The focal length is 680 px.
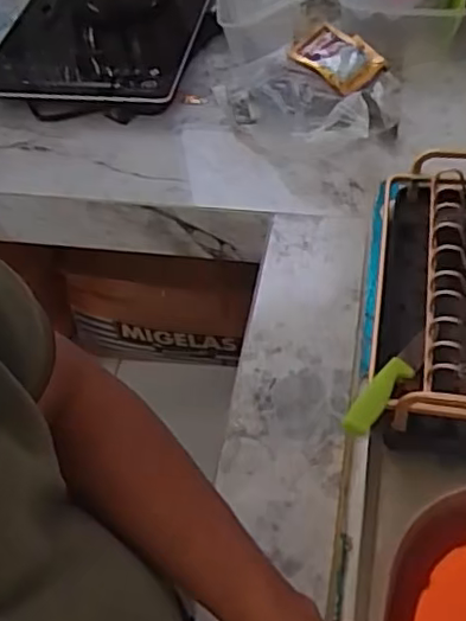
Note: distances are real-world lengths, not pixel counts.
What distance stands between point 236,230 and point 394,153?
227 mm

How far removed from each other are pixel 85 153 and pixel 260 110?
0.23m

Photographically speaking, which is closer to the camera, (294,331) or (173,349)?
(294,331)

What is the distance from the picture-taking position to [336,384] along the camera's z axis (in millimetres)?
674

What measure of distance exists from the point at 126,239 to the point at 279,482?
0.39 meters

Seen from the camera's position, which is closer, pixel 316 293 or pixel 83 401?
pixel 83 401

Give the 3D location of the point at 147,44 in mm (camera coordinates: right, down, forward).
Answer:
(-143, -445, 1119)

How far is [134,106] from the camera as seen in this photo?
873mm

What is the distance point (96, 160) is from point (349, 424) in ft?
1.63

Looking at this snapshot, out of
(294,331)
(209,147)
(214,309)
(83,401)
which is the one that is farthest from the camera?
(214,309)

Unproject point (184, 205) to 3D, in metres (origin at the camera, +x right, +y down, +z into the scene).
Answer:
(-0.058, -0.125, 0.810)

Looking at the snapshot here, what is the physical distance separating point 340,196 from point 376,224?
64 mm

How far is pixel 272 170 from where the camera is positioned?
0.84 meters

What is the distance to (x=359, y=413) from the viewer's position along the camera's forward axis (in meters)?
0.55

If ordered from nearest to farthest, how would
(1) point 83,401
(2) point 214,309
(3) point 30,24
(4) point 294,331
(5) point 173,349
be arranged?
(1) point 83,401 → (4) point 294,331 → (3) point 30,24 → (2) point 214,309 → (5) point 173,349

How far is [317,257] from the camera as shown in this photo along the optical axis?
75.5cm

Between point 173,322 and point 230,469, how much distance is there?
0.79 m

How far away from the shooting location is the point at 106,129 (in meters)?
0.89

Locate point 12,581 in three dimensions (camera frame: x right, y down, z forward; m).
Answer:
(-0.090, 0.110, 0.288)

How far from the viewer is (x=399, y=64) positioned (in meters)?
0.90

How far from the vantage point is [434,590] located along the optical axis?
63.9 cm

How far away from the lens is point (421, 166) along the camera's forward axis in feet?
2.35

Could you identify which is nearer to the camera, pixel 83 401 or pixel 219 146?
pixel 83 401
